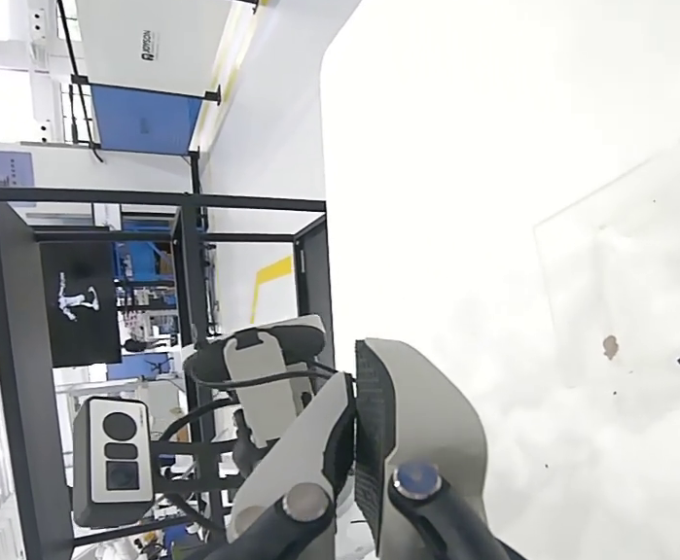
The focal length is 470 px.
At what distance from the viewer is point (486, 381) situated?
14.32 inches

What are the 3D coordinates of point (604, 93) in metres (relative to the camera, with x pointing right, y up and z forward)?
(0.149, 0.106, 0.266)

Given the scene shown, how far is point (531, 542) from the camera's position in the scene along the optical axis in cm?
31.4

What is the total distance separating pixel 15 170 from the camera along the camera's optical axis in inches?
151.93

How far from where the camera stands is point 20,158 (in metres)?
3.891

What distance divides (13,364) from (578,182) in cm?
88.1

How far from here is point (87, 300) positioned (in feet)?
10.288

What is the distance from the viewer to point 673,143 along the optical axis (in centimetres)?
22.8

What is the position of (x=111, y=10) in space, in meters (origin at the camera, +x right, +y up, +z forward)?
(-1.416, 1.649, 3.087)

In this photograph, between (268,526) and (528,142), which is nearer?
(268,526)

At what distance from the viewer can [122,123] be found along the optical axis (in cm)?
415.5

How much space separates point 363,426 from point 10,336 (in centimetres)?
88.8

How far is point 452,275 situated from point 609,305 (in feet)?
0.515

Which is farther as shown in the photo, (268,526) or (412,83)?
(412,83)

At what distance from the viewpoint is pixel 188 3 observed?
3090mm

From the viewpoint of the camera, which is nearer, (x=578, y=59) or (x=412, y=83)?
(x=578, y=59)

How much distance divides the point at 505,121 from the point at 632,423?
0.731 ft
